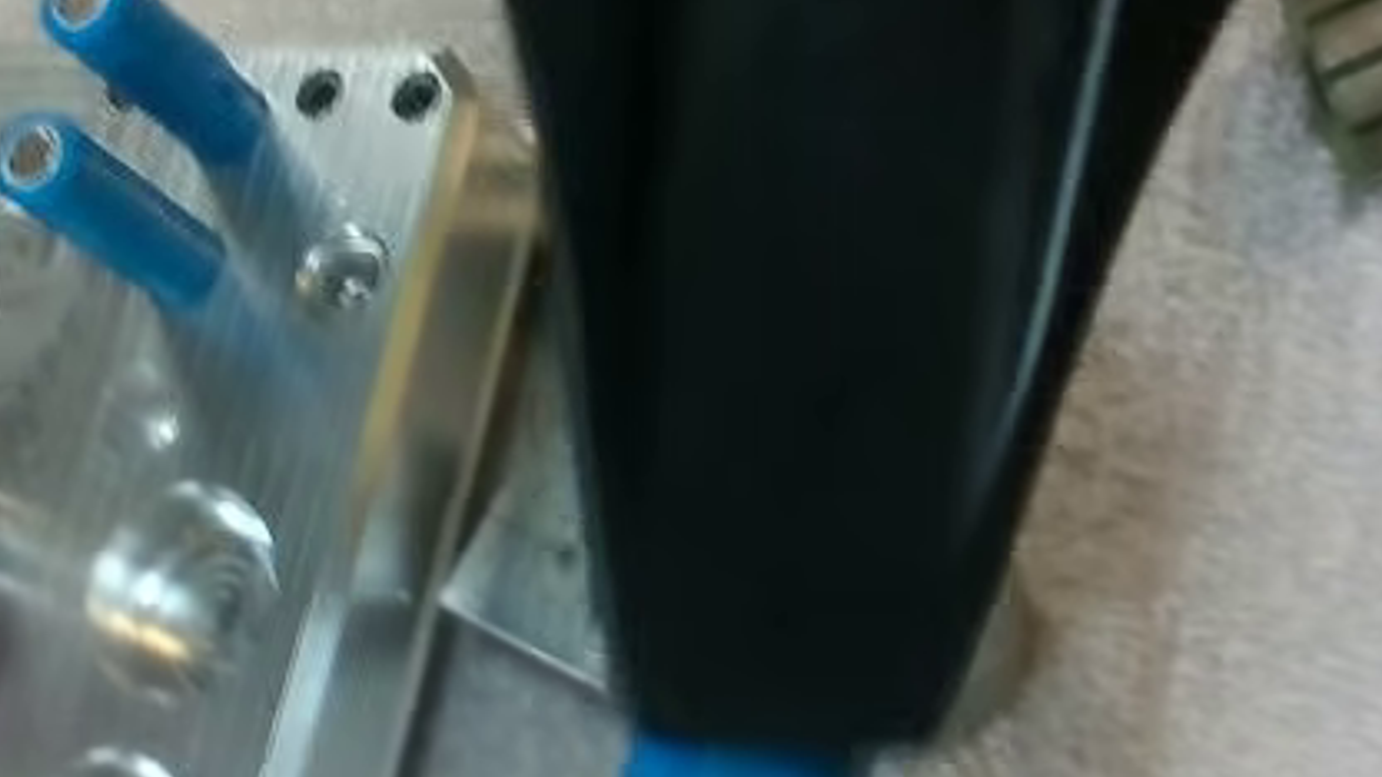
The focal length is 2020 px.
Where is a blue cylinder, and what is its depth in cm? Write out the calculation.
Position in the image: (161, 61)
Endpoints: (127, 98), (189, 24)
Apparent span = sqrt((189 - 127)**2 + (98 - 24)**2) = 97 px
Real span ~ 1.8 cm
Distance = focal length * real span / apparent span = 2020 * 1.8 / 97 = 37.5 cm
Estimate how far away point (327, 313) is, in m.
0.377
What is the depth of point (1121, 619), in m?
0.363
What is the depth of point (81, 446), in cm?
39.1
